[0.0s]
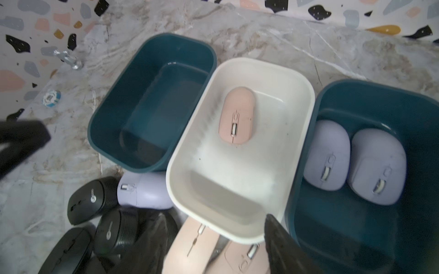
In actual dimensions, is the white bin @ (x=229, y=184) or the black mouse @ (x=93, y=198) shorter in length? the black mouse
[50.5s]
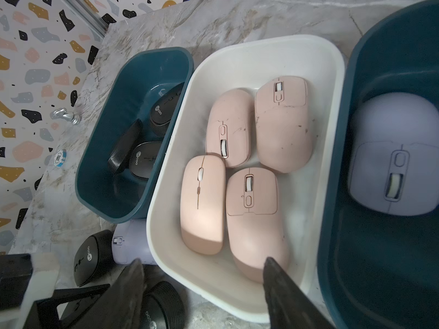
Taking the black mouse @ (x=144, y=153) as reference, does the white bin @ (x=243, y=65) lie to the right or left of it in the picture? right
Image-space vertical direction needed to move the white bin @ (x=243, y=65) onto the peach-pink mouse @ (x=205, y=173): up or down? down
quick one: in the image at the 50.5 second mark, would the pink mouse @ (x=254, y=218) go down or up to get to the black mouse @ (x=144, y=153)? up
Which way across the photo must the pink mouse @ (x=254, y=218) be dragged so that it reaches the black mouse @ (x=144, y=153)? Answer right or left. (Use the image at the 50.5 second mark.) left
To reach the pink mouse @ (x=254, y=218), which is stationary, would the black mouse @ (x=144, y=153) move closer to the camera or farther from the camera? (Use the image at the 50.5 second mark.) closer
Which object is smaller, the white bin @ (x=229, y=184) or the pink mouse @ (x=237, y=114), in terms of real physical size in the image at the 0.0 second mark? the pink mouse
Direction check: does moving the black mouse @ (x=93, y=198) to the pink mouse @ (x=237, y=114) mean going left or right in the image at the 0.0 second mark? right
